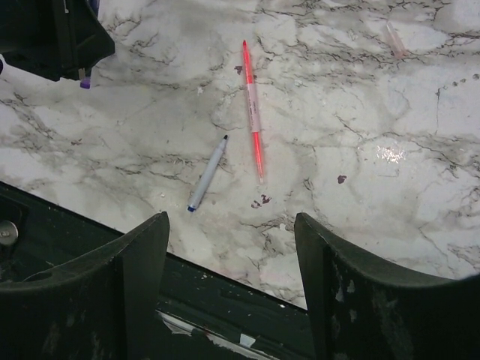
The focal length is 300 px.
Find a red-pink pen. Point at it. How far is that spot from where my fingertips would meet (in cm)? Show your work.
Where the fingertips would meet: at (230, 220), depth ≈ 14.9 cm
Red-pink pen: at (252, 112), depth ≈ 29.7 cm
Ahead = object depth - fingertip depth = 29.7 - 14.9 = 14.8 cm
Right of the fingertips ≈ 1.6 cm
Down from the fingertips ≈ -8.9 cm
Straight-line distance = √(ahead² + right² + down²) = √(14.8² + 1.6² + (-8.9)²) = 17.3 cm
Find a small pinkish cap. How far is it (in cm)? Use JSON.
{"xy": [395, 41], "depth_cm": 28.0}
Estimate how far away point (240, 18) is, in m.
0.298
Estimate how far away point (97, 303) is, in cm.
7.7
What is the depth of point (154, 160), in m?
0.318
